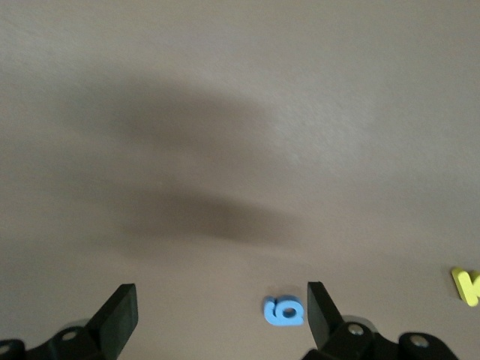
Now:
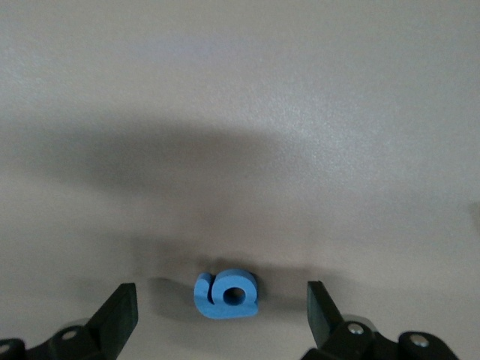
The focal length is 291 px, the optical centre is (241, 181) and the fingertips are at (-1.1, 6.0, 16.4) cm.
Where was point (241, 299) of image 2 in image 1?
[293, 315]
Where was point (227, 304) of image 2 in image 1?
[284, 317]
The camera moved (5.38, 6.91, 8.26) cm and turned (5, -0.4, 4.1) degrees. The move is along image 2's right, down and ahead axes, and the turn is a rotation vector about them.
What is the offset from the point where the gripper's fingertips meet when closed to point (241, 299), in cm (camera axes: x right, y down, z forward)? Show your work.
Match in image 1: (293, 315)
Lens distortion: small
Without the rotation = (293, 315) rotated by (-5, 0.4, -4.1) degrees = (308, 343)
Disparity in x = 308 - 241 = 67 px
Pixels from centre = 308 - 241 = 67 px
Depth = (focal length × move right - pixels from centre × move ahead) / disparity = (291 × 5.38 - 67 × 8.26) / 67 = (1565.58 - 553.42) / 67 = 1012.16 / 67 = 15.1 cm
Right of the camera = (x - centre x) × depth / focal length = (241 - 241) × 15.1 / 291 = 0.0 cm
Down from the camera = (y - centre y) × depth / focal length = (299 - 181) × 15.1 / 291 = 6.1 cm
Offset = (right, down, depth) - fingertips = (0.0, 6.1, 15.1) - (-1.1, 6.0, 16.4) = (1.1, 0.1, -1.3) cm
Between the fingers? yes
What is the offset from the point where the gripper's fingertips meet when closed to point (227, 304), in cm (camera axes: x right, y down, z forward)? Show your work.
Match in image 1: (284, 317)
Lens distortion: small
Without the rotation = (284, 317) rotated by (-5, 0.4, -4.1) degrees = (299, 346)
Disparity in x = 299 - 227 = 72 px
Pixels from centre = 299 - 241 = 58 px
Depth = (focal length × move right - pixels from centre × move ahead) / disparity = (291 × 5.38 - 58 × 8.26) / 72 = (1565.58 - 479.08) / 72 = 1086.5 / 72 = 15.1 cm
Right of the camera = (x - centre x) × depth / focal length = (227 - 241) × 15.1 / 291 = -0.7 cm
Down from the camera = (y - centre y) × depth / focal length = (304 - 181) × 15.1 / 291 = 6.4 cm
Offset = (right, down, depth) - fingertips = (-0.7, 6.4, 15.1) - (-1.1, 6.0, 16.4) = (0.4, 0.4, -1.3) cm
Between the fingers? yes
